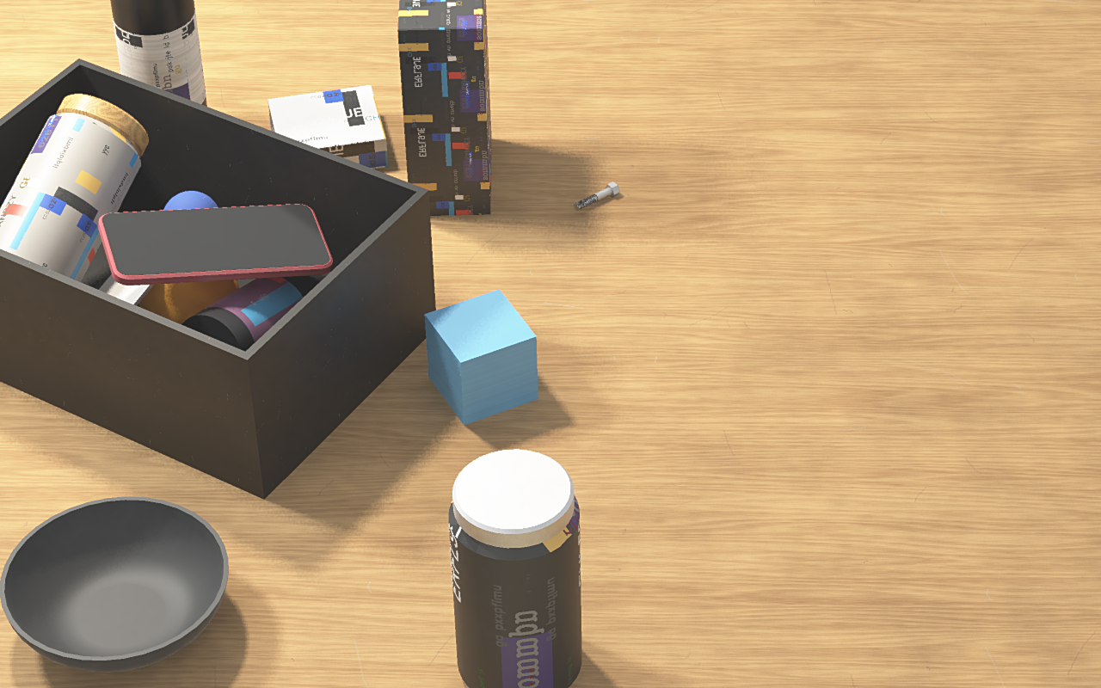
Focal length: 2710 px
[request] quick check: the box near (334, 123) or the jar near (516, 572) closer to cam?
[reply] the jar
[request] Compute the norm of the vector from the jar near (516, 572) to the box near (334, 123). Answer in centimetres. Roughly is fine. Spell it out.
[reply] fifty-eight centimetres
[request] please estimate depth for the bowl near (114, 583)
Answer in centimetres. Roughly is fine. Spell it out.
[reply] one hundred sixty-nine centimetres
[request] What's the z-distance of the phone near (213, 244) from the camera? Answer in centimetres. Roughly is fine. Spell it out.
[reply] one hundred seventy-eight centimetres
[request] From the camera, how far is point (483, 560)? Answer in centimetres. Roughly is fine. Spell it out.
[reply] one hundred fifty-three centimetres
